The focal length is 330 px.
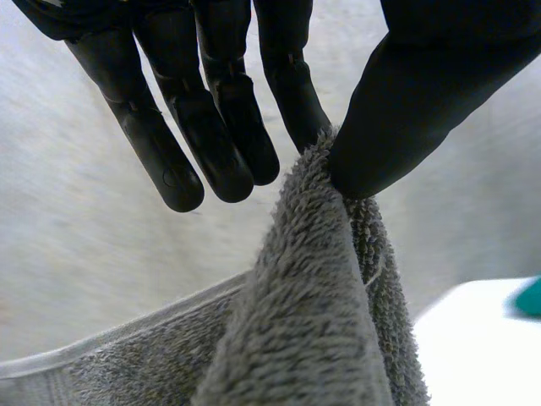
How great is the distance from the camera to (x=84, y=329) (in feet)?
1.69

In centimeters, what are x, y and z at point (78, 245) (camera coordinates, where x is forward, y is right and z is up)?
(53.9, -31.6, -6.5)

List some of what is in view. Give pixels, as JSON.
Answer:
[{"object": "grey towel", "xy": [313, 321]}]

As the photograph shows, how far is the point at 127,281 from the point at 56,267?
0.354 ft

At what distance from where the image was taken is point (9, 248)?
19.75 inches

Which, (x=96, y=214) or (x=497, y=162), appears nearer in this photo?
(x=96, y=214)

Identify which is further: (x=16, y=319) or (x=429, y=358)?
(x=429, y=358)

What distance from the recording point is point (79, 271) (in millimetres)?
531

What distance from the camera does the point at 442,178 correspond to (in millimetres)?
945

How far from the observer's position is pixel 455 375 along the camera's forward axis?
1.696 feet

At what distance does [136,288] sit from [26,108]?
0.36m

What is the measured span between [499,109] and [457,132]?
0.28 meters

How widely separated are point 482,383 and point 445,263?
0.43m

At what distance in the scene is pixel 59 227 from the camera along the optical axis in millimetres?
535

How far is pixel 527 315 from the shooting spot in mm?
577

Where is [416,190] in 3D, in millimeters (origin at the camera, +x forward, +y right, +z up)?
(888, 389, 41)

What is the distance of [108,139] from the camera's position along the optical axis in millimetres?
600
